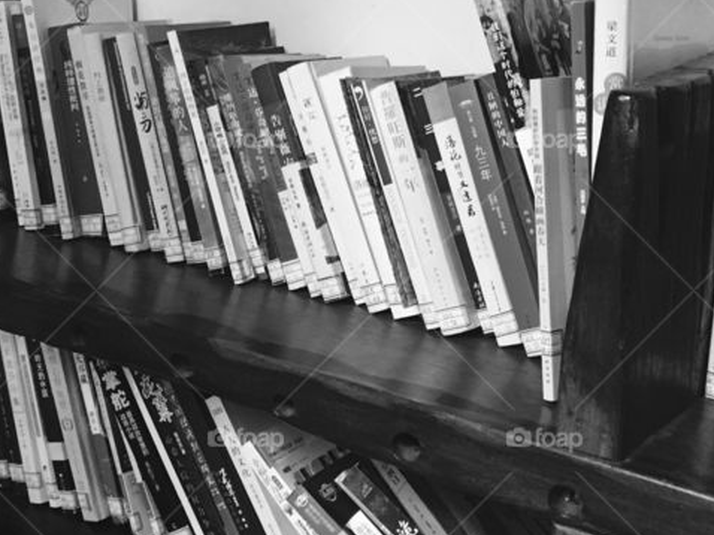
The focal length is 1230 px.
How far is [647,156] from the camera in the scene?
0.99 m

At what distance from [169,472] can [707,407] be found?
0.67 metres

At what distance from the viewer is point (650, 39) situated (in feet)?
3.62

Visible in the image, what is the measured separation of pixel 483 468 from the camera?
43.9 inches

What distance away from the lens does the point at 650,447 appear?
107cm

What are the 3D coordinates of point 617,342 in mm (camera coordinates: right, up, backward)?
(206, -60, -1018)

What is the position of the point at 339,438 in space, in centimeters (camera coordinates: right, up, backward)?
(-2, -17, -121)

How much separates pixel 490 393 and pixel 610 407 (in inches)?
5.9

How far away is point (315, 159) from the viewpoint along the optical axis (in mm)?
1347

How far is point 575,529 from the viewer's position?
1082 millimetres

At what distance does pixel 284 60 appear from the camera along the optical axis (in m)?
1.37

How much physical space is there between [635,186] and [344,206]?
0.43 m

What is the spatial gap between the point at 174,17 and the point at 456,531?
0.85 m

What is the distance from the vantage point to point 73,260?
4.95 feet

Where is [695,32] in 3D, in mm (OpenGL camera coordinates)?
(319, 224, -1212)

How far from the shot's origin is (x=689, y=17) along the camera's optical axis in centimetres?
120

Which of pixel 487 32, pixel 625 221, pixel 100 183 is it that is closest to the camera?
pixel 625 221

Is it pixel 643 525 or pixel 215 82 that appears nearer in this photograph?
pixel 643 525

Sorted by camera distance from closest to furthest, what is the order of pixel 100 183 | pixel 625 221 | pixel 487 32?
1. pixel 625 221
2. pixel 487 32
3. pixel 100 183

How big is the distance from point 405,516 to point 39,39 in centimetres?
75

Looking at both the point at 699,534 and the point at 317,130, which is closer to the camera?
the point at 699,534

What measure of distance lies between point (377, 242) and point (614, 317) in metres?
0.38

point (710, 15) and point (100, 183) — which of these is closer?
point (710, 15)
